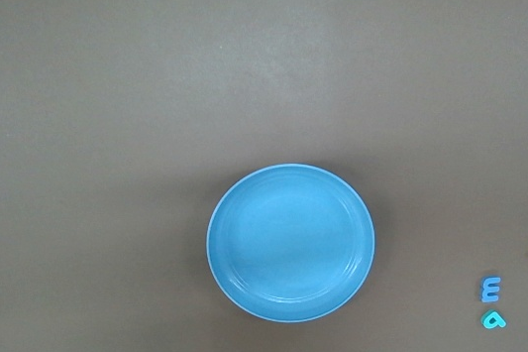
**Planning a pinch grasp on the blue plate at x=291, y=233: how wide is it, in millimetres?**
196 mm

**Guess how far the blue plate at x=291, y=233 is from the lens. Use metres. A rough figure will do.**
0.47 m

